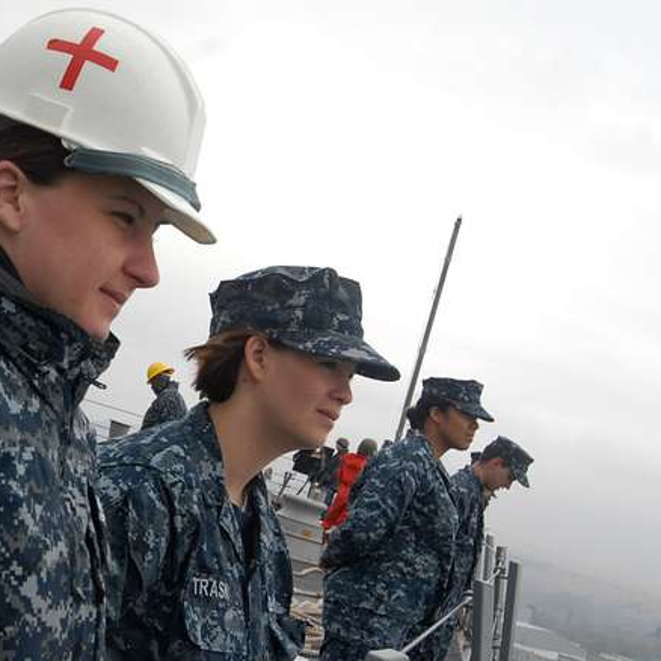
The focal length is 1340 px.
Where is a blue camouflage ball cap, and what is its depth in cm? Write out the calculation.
Position in the image: (301, 314)
Opposite edges: (218, 285), (397, 370)
Size in the image = √((397 - 218)² + (370 - 285)²) = 198 px
Physical size ≈ 26.1 cm
Depth = focal length × physical size / size in the image = 1340 × 26.1 / 198 = 176.6 cm
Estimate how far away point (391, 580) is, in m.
2.459
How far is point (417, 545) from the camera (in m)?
2.510
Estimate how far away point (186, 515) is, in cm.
154.1
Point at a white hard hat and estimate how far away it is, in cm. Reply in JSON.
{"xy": [100, 103], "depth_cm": 124.2}
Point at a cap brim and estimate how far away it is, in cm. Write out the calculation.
Position in the image: (343, 352)
Opposite edges: (269, 334), (400, 375)
Size in the image = √((400 - 269)² + (375 - 334)²) = 137 px
Physical size ≈ 17.6 cm
Depth = focal length × physical size / size in the image = 1340 × 17.6 / 137 = 172.1 cm
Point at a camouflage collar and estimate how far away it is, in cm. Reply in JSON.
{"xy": [15, 310], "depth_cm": 116.7}
